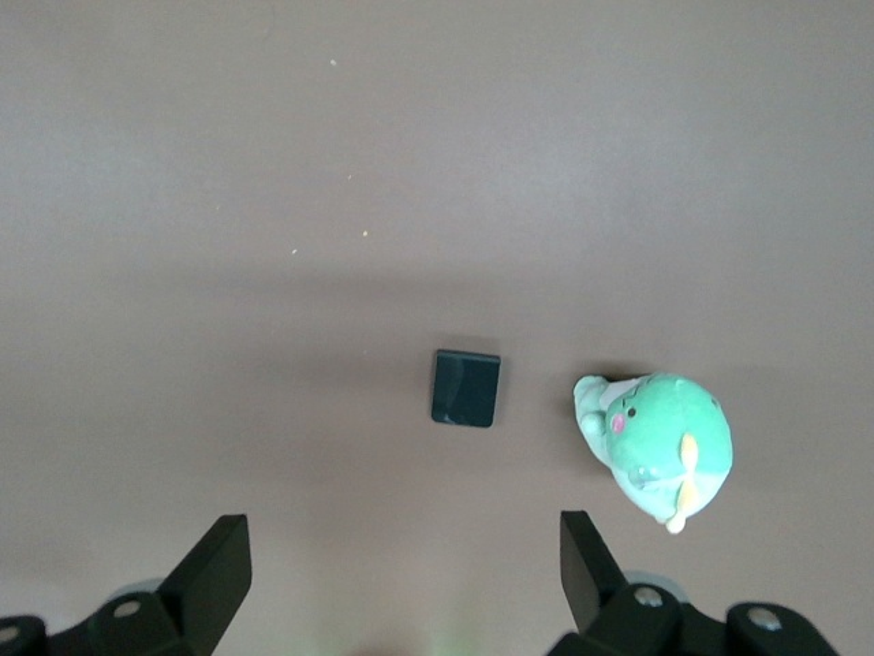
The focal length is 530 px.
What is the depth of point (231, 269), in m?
0.605
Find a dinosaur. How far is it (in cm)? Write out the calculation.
Location: (661, 443)
Edges: (612, 473), (700, 385)
Apparent span = sqrt((700 - 612)^2 + (473 - 385)^2) = 124 px
Actual span ≈ 10.6 cm
Distance = focal length * actual span / apparent span = 530 * 10.6 / 124 = 45.3 cm
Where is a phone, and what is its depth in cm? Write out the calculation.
Location: (466, 388)
Edges: (459, 425), (468, 352)
Apparent span = sqrt((468 - 459)^2 + (425 - 352)^2) = 74 px
Actual span ≈ 8.6 cm
Distance = focal length * actual span / apparent span = 530 * 8.6 / 74 = 61.6 cm
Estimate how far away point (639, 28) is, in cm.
51.8
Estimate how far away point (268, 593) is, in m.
0.691
